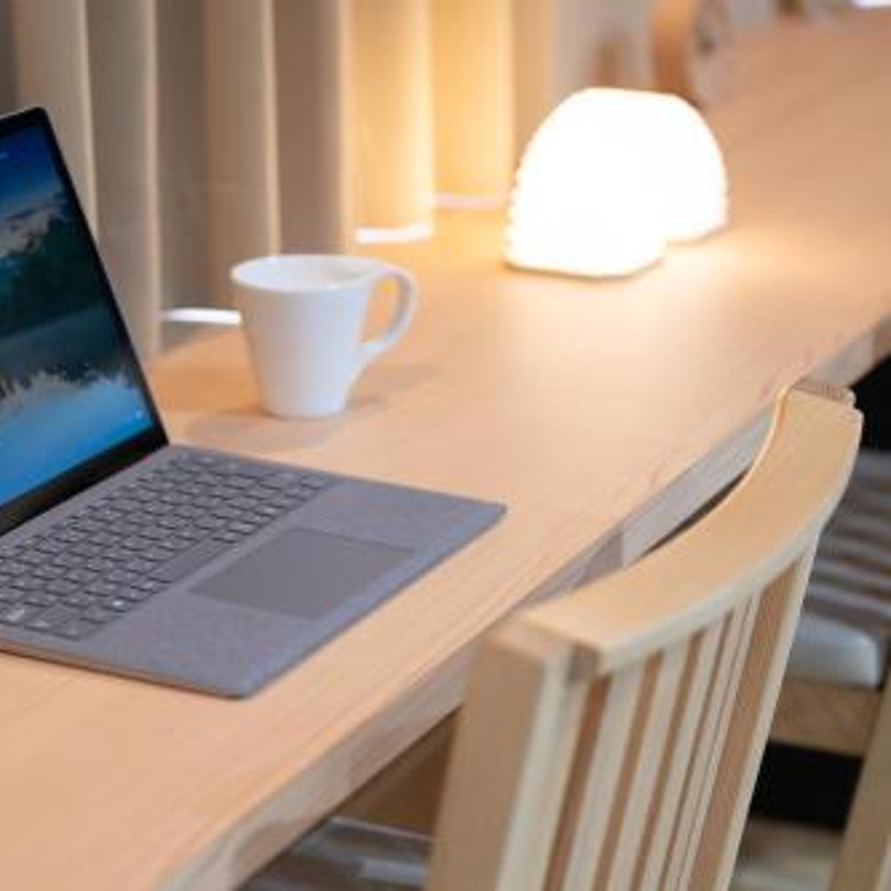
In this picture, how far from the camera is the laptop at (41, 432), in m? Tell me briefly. The z-distance from the camera to the laptop at (41, 432) is 1.81 m.
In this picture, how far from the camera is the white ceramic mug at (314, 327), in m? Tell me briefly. The z-distance from the camera to the white ceramic mug at (314, 327) is 1.90 m.
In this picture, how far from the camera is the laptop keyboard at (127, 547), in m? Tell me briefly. The z-distance from the camera to the laptop keyboard at (127, 547) is 1.75 m.
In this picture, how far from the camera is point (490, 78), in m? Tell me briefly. The z-distance from the camera to point (490, 78) is 2.38 m.
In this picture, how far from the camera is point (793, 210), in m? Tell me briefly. The z-distance from the camera to point (793, 210) is 2.34 m.
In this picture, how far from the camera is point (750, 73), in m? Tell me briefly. The z-distance from the camera to point (750, 73) is 2.81 m.
